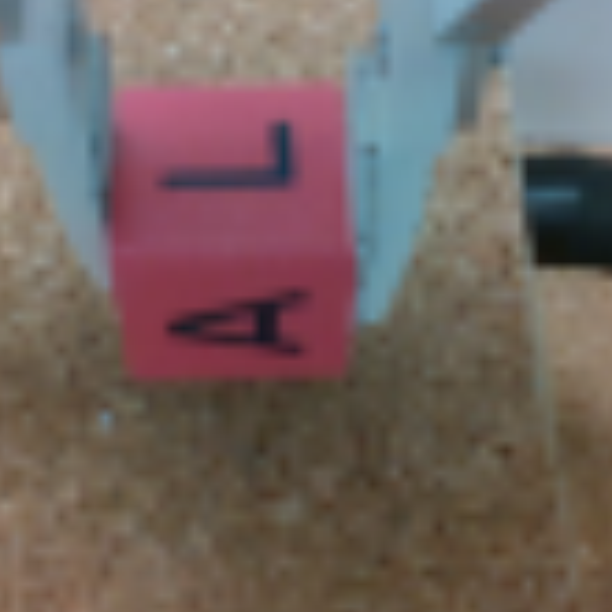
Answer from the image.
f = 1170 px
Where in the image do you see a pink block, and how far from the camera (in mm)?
<250, 228>, 174mm

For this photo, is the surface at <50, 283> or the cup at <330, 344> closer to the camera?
Cup not visible.

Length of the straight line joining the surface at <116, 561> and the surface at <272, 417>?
About 36mm.

